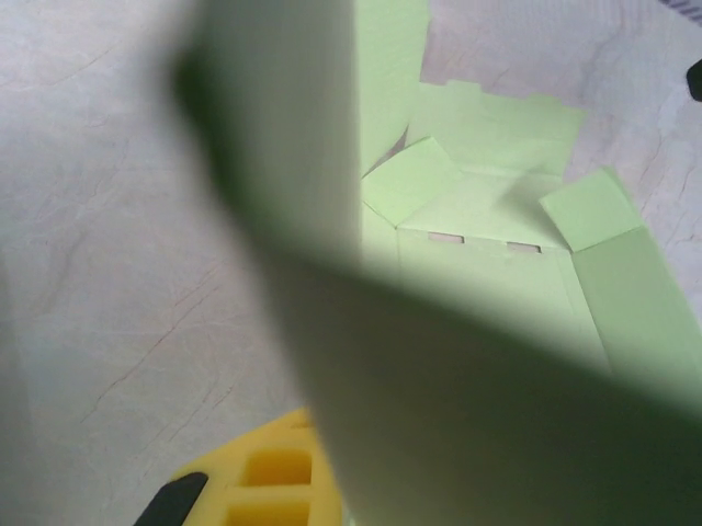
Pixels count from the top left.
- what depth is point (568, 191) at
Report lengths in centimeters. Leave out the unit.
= 21.2
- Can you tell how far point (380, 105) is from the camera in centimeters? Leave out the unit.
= 17.0
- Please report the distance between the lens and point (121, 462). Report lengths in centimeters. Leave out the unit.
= 15.7
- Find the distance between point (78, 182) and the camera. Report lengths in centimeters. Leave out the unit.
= 20.9
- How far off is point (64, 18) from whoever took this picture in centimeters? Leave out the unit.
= 25.9
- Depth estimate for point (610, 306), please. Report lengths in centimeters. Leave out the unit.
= 21.1
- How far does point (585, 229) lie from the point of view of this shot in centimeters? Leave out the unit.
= 22.1
